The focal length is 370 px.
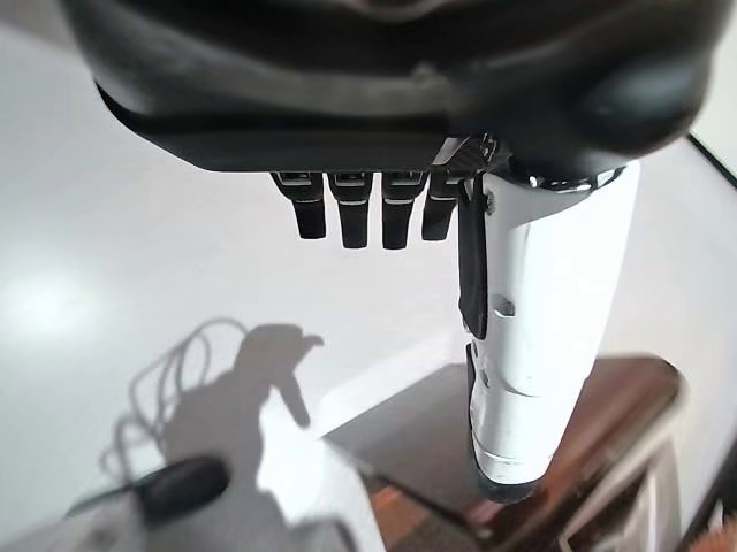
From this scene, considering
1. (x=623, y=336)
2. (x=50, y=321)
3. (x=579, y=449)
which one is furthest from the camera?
(x=623, y=336)

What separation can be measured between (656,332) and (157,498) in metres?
0.99

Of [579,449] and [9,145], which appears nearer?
[579,449]

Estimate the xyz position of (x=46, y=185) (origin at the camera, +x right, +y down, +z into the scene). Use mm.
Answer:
(-454, -115, 510)

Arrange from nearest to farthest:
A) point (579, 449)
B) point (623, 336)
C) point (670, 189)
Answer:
1. point (579, 449)
2. point (623, 336)
3. point (670, 189)

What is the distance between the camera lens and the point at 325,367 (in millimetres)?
546

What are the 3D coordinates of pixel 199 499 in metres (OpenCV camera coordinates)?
(-0.206, 0.264, 0.430)

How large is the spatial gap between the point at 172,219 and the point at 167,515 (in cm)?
38.4

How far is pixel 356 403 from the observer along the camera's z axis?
54.0 cm

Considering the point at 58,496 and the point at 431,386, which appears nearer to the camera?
the point at 58,496

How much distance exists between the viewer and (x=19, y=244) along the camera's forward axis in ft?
1.53

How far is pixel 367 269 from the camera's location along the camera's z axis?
0.64 metres

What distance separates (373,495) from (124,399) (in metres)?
0.33

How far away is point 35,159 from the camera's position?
20.44 inches

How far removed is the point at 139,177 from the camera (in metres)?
0.57

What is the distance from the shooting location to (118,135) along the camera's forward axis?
0.59m

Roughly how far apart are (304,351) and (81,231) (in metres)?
0.34

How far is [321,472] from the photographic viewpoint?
48.5cm

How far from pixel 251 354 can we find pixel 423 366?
264 mm

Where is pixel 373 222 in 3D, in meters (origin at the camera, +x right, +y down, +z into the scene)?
(-0.010, -0.088, 0.692)

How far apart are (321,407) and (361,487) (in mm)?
113

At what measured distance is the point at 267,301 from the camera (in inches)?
21.92
